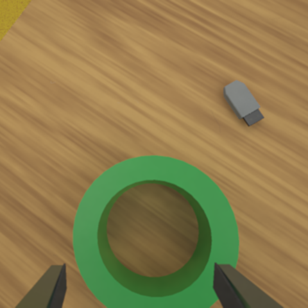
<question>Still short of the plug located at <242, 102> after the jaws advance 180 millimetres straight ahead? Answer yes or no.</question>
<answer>no</answer>
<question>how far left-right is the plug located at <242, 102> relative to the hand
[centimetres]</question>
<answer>right: 9.6 centimetres</answer>
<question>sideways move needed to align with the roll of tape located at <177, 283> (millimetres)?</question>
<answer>right: 33 millimetres</answer>
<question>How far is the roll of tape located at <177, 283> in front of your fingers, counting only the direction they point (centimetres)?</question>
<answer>about 6.7 centimetres</answer>
